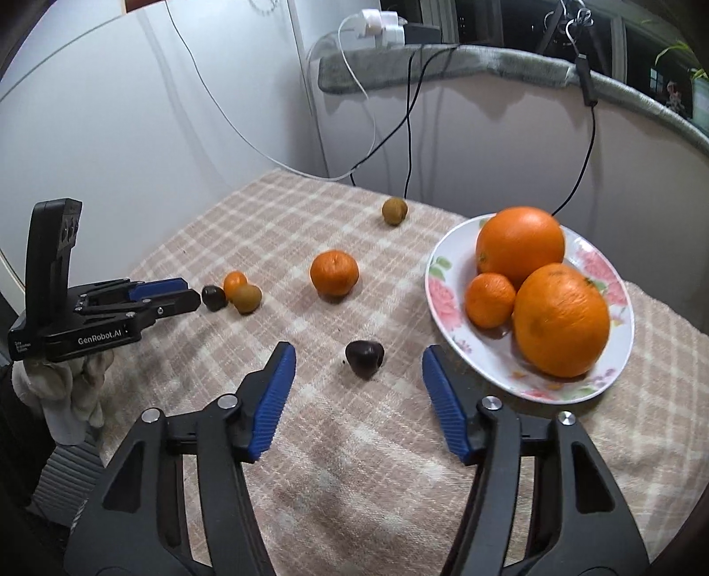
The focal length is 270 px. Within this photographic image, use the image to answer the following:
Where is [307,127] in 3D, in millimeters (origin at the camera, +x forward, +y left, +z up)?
(501, 104, 319)

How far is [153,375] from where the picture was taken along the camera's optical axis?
0.19 metres

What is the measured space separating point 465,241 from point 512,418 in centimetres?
17.9

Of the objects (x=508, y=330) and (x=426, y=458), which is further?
(x=508, y=330)

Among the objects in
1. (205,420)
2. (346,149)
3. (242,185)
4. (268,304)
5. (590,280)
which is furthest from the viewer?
(346,149)

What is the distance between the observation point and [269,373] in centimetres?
8.9

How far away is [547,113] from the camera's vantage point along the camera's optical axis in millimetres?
244

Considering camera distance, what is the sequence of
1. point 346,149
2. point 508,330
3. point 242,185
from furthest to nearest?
point 346,149 > point 242,185 > point 508,330

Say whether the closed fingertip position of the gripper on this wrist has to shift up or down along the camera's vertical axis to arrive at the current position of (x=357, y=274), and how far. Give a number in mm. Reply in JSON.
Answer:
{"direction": "up", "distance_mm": 41}

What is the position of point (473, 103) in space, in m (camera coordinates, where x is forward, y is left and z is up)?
(0.305, -0.167, 0.253)

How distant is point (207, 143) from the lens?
353mm

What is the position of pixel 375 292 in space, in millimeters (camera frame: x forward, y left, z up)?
(230, -15, -10)

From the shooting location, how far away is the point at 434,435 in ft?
0.47

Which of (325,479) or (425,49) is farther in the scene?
(425,49)

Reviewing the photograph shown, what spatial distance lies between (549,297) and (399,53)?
0.40 metres

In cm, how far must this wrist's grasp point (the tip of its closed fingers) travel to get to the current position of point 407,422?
6.5

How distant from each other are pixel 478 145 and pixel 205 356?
43.8cm

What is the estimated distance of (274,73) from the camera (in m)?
0.38

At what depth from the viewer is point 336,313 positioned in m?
0.22

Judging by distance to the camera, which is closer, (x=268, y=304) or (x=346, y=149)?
(x=268, y=304)

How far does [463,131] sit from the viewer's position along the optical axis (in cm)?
34.8

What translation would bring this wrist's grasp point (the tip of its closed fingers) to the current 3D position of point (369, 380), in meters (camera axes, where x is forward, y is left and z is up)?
(0.047, -0.008, -0.031)

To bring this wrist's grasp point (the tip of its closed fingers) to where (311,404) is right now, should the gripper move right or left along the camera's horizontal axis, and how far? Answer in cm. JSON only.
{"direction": "left", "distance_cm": 3.2}

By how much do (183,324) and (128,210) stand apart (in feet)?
0.74

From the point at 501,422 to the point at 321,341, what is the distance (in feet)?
0.52

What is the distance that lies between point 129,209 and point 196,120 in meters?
0.17

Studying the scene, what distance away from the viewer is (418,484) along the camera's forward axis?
121mm
